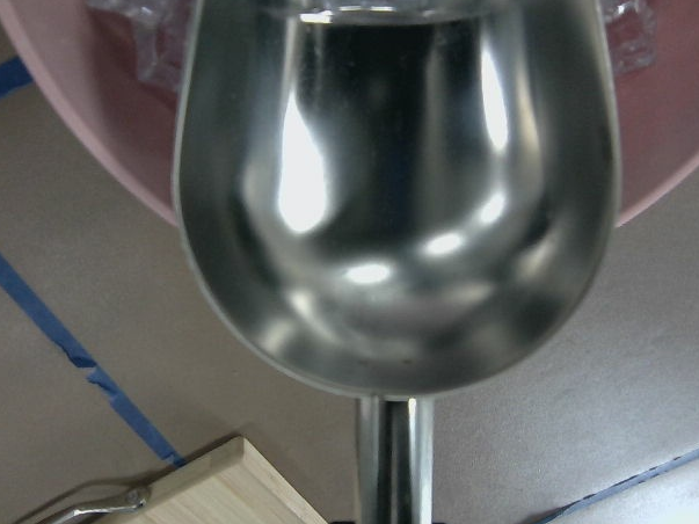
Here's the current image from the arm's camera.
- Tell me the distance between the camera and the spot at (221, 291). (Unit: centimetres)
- 11.7 centimeters.
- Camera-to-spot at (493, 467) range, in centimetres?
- 35.3 centimeters.
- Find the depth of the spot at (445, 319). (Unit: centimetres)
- 12.3 centimeters.
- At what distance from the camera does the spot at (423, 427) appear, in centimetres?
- 10.7 centimeters.
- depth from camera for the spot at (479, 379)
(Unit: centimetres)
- 11.9 centimeters.
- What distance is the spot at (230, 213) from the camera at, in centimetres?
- 12.3 centimeters.
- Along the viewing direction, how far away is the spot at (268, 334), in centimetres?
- 11.8 centimeters.
